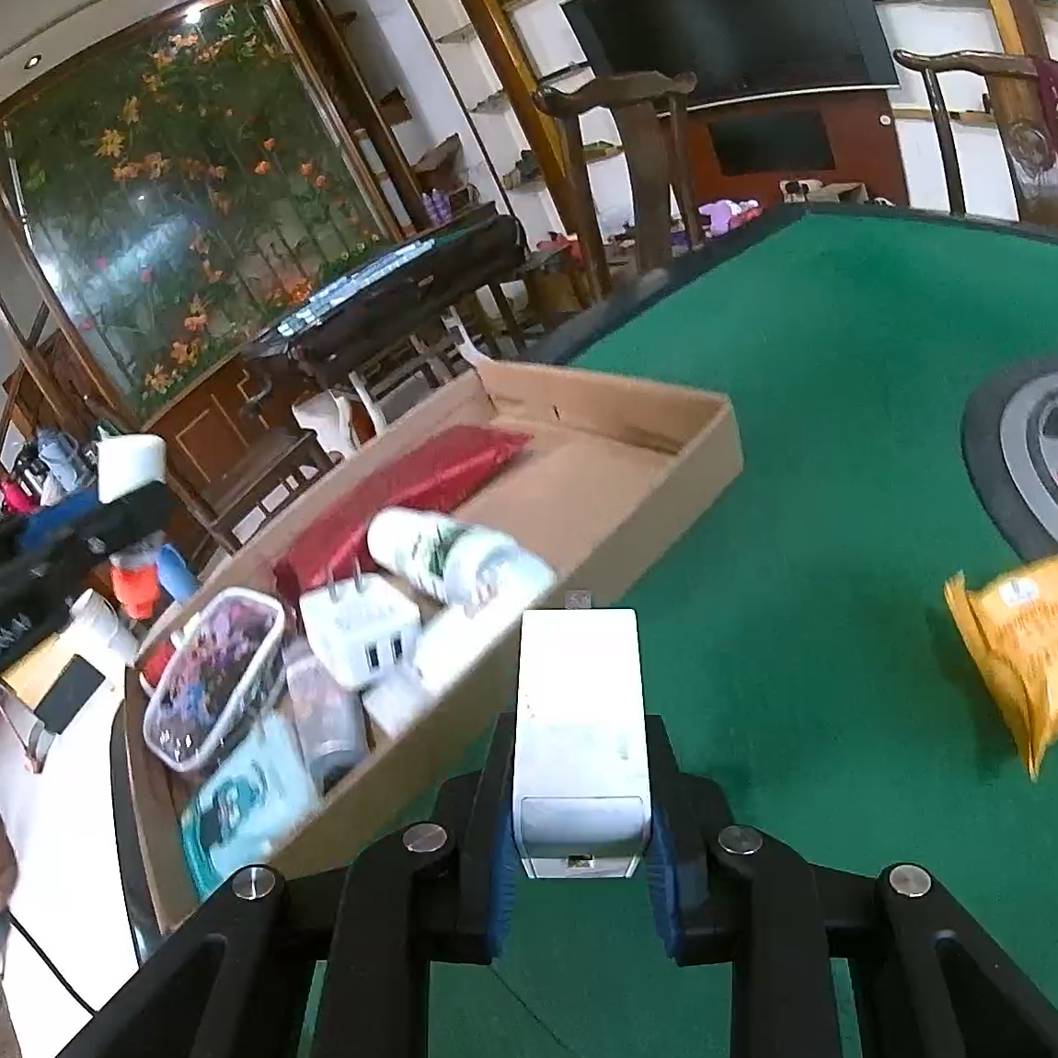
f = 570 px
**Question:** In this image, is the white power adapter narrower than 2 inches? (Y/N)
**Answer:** Y.

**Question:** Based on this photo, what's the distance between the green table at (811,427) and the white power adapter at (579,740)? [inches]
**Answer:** 8.7 inches.

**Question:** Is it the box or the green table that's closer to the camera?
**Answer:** The box.

